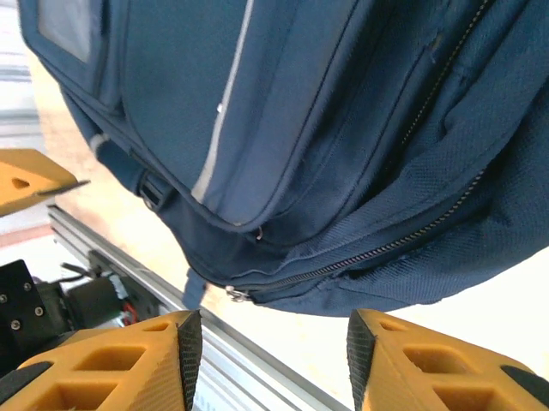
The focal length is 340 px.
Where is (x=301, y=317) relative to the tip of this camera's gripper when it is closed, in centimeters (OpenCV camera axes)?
(1.8, 4.9, 15.7)

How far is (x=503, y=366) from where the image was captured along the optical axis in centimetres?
6.3

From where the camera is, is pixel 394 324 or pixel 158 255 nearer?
pixel 394 324

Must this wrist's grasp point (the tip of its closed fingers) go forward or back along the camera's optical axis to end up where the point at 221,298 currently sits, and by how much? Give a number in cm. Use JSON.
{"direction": "forward", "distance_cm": 22.6}

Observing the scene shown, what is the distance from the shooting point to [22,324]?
0.606ft

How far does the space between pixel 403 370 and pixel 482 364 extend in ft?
0.052

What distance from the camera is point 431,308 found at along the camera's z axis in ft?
0.588

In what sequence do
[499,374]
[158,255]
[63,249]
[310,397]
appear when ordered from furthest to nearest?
[63,249] > [158,255] > [310,397] > [499,374]

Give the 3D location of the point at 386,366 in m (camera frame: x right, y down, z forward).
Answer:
(0.022, 0.032, 0.065)

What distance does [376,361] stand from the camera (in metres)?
0.071

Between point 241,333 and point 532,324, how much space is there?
9.15 inches

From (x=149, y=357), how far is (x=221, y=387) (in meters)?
0.347

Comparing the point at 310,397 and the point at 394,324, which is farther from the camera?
the point at 310,397

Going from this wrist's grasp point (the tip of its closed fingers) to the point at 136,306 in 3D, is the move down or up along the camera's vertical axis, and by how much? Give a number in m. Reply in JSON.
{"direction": "down", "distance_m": 0.100}

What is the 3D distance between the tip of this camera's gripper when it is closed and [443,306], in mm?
120

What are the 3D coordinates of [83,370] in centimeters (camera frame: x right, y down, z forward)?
(-3.6, 3.1, 6.2)

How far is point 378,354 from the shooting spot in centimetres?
7.0

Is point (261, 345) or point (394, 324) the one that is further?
point (261, 345)

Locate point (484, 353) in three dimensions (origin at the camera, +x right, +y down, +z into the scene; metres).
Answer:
(0.042, 0.030, 0.067)

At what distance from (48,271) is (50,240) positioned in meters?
0.068

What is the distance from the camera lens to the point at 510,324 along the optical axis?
155mm

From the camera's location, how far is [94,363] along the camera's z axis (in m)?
0.067

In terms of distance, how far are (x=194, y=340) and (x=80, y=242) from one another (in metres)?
0.575

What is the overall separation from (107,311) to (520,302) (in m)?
0.448

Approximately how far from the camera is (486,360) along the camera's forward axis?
6.4 cm

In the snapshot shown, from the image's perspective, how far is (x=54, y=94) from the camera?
0.486m

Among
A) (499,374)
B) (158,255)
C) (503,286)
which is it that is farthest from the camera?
(158,255)
